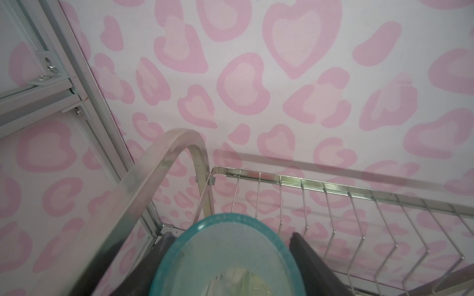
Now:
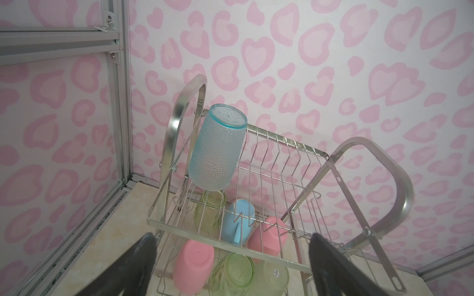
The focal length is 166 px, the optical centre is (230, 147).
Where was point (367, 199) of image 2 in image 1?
out of view
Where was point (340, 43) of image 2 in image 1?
out of view
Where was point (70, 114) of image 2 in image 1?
[41, 208]
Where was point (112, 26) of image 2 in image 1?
[57, 72]
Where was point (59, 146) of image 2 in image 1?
[39, 252]
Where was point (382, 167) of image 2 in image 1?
out of view
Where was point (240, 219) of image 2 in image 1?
out of view
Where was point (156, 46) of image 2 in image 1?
[129, 78]
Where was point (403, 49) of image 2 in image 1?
out of view
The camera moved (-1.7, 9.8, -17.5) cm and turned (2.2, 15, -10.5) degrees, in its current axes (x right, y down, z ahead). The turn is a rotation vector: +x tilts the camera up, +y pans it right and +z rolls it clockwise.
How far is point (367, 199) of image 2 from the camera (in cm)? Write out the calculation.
Match in image 1: out of view, so can't triangulate
Estimated depth: about 52.8 cm
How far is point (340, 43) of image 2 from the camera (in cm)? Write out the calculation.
Match in image 1: out of view, so can't triangulate
Estimated depth: about 33.7 cm
